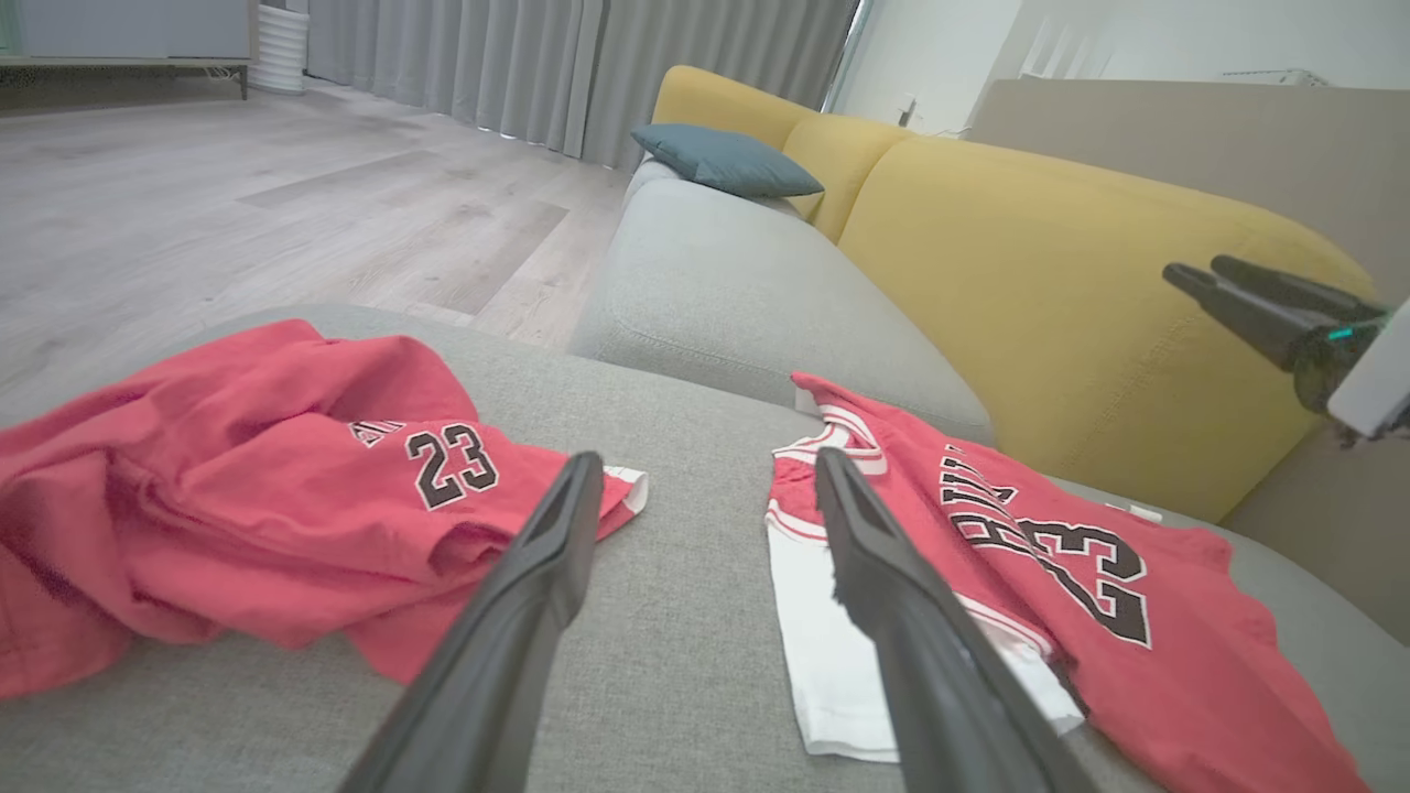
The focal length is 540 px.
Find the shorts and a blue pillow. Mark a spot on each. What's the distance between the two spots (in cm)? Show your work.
Shorts: pixel (220, 486), depth ≈ 16.4 cm
Blue pillow: pixel (728, 159), depth ≈ 159.1 cm
Offset across the image ≈ 82.5 cm
Depth offset = 159.1 - 16.4 = 142.7 cm
Straight-line distance = √(offset across the image² + depth offset²) = √(82.5² + 142.7²) = 164.8 cm
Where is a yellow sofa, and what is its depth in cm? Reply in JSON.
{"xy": [1048, 275], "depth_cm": 75.2}
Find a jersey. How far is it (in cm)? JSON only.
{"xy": [1189, 684], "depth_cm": 27.9}
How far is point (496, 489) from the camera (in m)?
0.230
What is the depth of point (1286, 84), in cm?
78.4
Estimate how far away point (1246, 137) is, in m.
0.827
